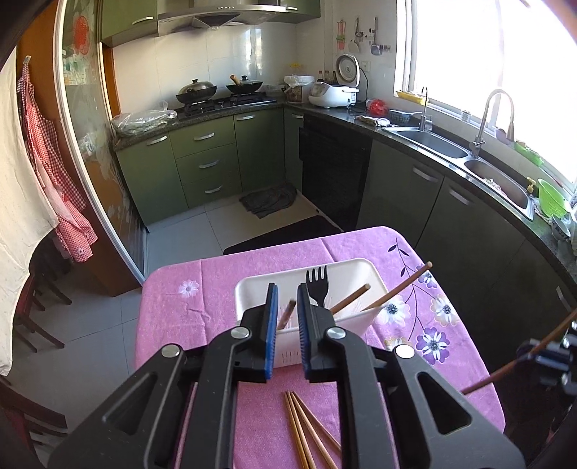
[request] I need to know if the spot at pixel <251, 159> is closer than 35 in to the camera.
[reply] no
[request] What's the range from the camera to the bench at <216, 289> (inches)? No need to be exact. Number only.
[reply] 15
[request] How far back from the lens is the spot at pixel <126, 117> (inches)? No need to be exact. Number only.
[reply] 41
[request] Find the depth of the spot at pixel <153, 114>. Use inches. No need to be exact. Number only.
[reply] 46
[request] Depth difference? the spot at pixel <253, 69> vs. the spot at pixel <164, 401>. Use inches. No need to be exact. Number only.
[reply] 63
